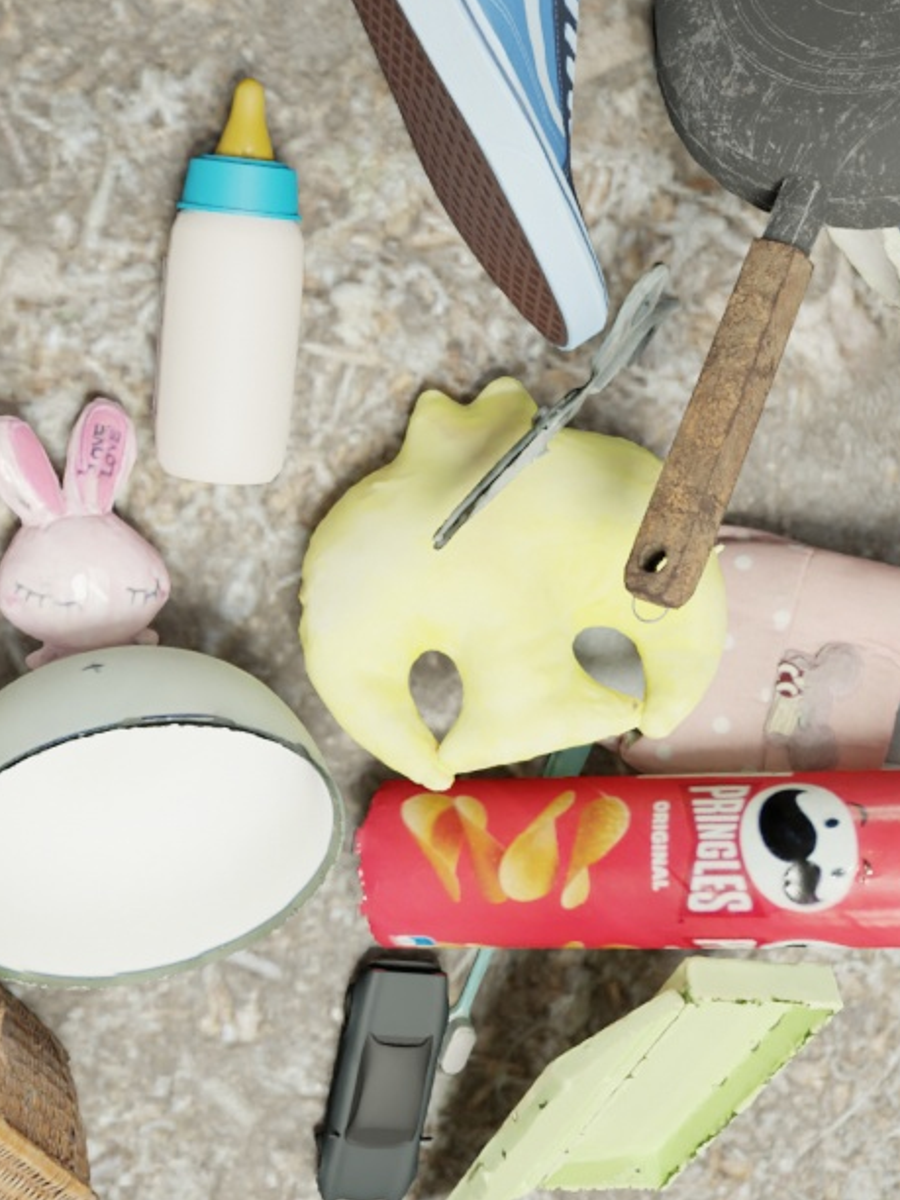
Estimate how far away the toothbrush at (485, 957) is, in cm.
77.1
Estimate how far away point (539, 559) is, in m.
0.67
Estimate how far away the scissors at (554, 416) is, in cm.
68.6
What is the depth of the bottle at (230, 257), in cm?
66.2
